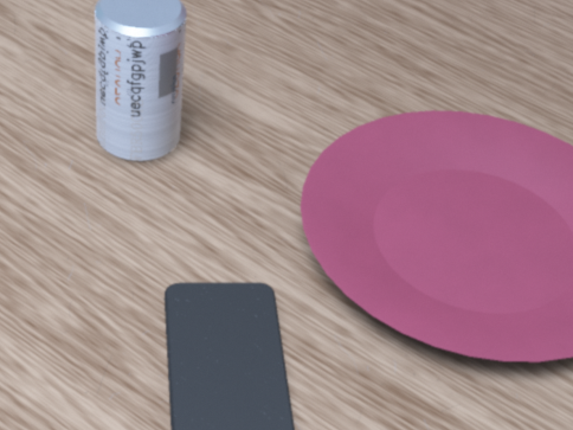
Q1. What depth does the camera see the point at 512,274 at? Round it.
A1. 82 cm or so.

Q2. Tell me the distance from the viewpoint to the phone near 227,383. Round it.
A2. That's 71 cm.

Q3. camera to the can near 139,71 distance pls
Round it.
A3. Close to 81 cm.

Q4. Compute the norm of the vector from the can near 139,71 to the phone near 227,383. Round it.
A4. Approximately 24 cm.

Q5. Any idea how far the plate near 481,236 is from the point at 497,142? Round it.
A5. ~11 cm

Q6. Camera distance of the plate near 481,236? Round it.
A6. 85 cm or so.

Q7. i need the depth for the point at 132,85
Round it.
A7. The depth is 82 cm.

